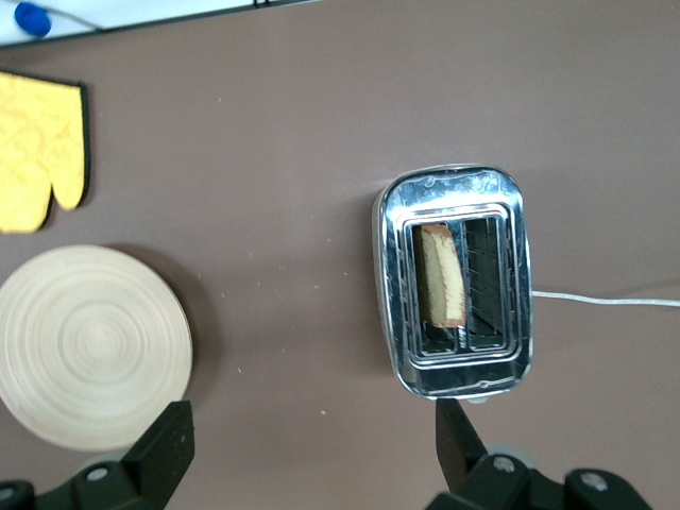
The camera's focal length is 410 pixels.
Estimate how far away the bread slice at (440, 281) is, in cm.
39.8
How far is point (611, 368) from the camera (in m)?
0.609
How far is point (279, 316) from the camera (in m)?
0.616
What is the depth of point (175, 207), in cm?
60.5
